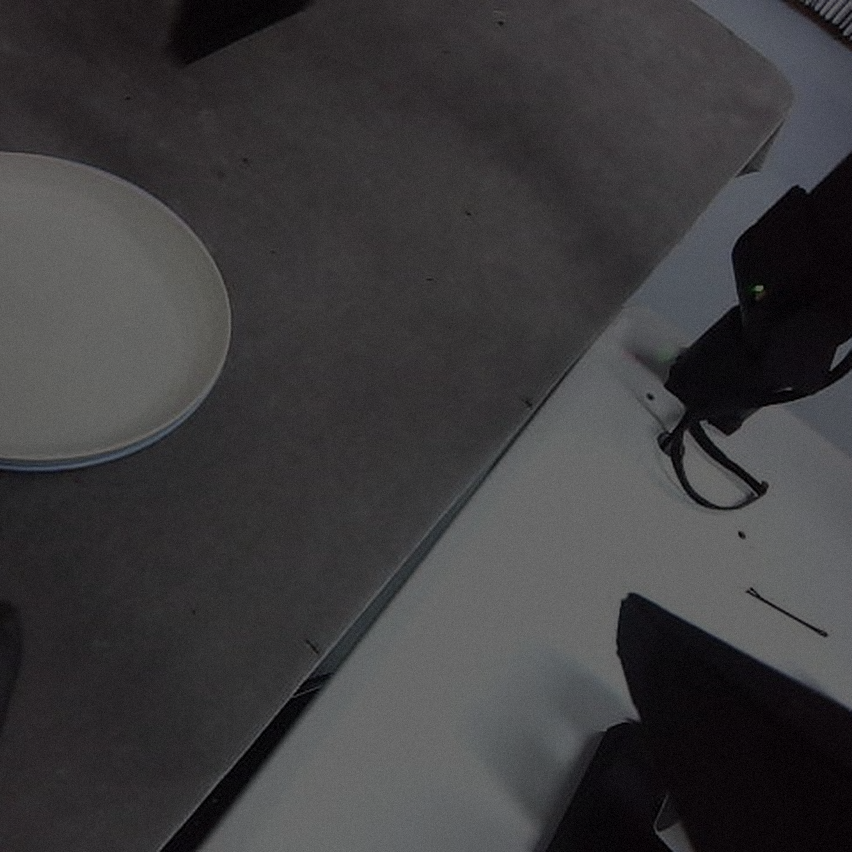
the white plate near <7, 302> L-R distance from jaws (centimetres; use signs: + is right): -17
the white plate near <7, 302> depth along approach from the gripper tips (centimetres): 32
